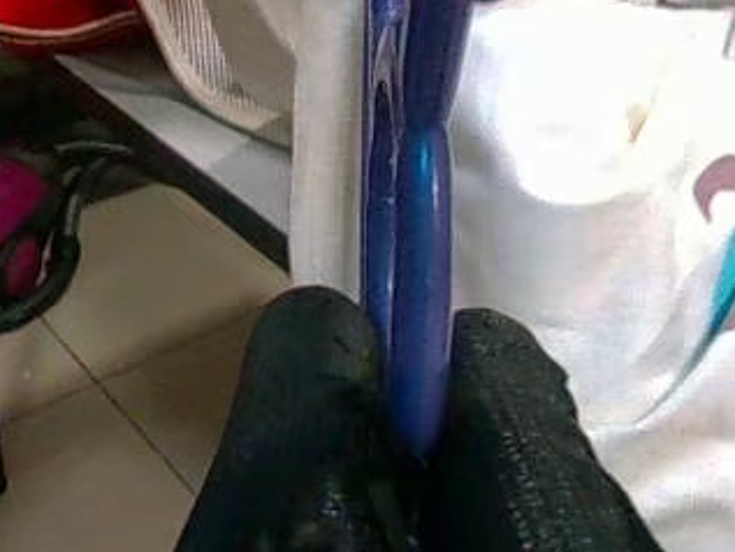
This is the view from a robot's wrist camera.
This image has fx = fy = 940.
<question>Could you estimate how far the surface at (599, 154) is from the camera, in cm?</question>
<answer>23.1 cm</answer>
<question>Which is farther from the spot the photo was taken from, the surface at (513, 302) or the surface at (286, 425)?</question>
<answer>The surface at (513, 302)</answer>
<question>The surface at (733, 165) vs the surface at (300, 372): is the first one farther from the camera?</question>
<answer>Yes</answer>
